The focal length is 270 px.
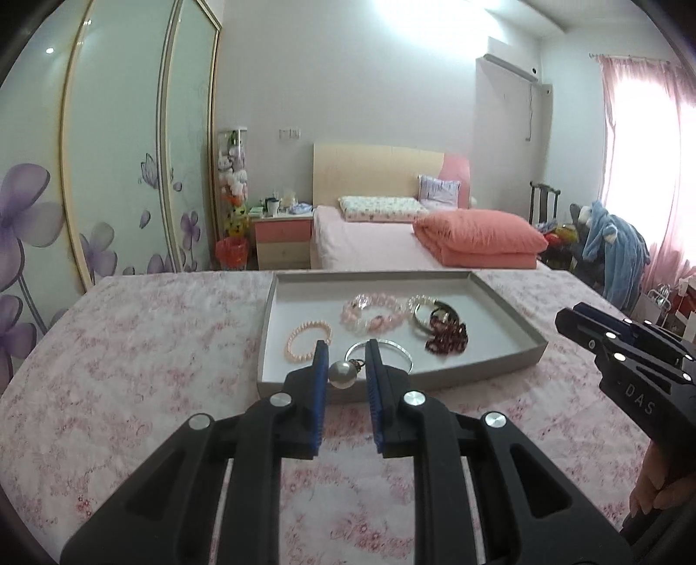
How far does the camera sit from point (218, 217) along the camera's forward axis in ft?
6.726

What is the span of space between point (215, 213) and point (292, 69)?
55.67 inches

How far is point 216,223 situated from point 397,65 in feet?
7.009

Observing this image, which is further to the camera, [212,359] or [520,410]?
[212,359]

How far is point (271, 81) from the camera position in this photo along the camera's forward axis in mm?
1677

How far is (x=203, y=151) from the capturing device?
169.6cm

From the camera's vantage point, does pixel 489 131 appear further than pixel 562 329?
Yes

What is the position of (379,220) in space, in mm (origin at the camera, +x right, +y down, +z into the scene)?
(228, -450, 1867)

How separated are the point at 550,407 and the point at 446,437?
0.853 feet

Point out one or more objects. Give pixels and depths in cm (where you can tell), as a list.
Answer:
- grey tray (505,308): 33.7 cm
- dark red bead strand (448,339)
- silver bangle (403,352)
- peach bead bracelet (292,343)
- pink crystal bracelet (370,315)
- large pearl bead (340,374): 11.9 cm

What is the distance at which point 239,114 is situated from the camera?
5.788 ft

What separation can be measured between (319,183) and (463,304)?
1949 mm

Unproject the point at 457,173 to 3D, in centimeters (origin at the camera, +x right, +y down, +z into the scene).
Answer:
(103.9, -103.3, 220.8)

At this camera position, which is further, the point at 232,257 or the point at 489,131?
the point at 489,131

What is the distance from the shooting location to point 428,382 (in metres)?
0.228

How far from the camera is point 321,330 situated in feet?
1.042

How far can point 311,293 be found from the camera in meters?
0.384

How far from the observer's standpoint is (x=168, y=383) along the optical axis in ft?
0.721
